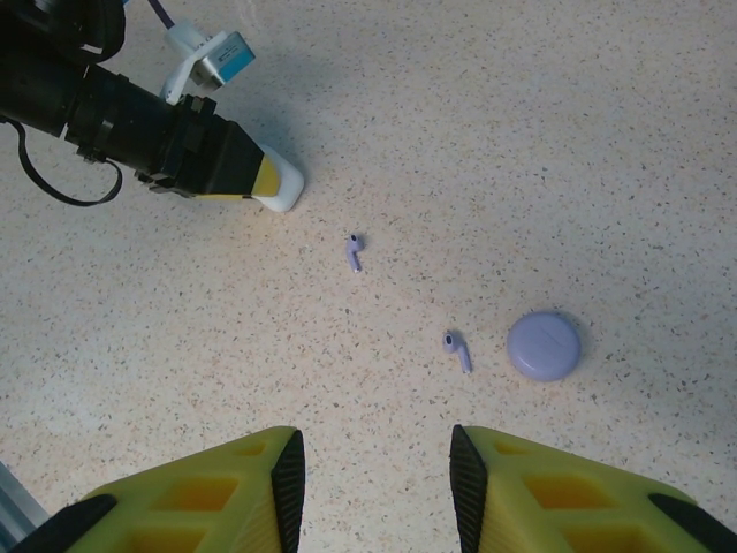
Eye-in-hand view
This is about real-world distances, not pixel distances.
point-to-point distance pixel (252, 83)–pixel (317, 204) ... 18.8 centimetres
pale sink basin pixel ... not visible
pixel (135, 203) vs the round lavender disc nearer camera ... the round lavender disc
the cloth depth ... can't see any cloth
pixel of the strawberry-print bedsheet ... no strawberry-print bedsheet in this image
